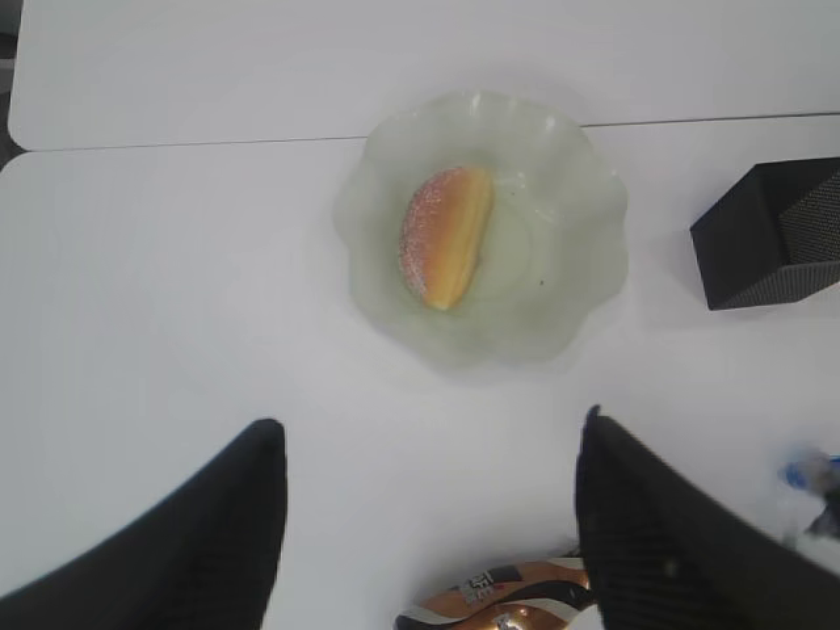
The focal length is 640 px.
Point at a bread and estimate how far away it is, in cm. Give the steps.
Position in the image: (448, 215)
Opposite edges: (423, 301), (461, 167)
Apparent span = √((461 - 423)² + (301 - 167)²) = 139 px
True span ≈ 10.7 cm
Depth = focal length × true span / apparent span = 640 × 10.7 / 139 = 49.3 cm
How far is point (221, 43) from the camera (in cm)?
58.6
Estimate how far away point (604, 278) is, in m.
0.472
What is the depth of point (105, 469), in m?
0.480
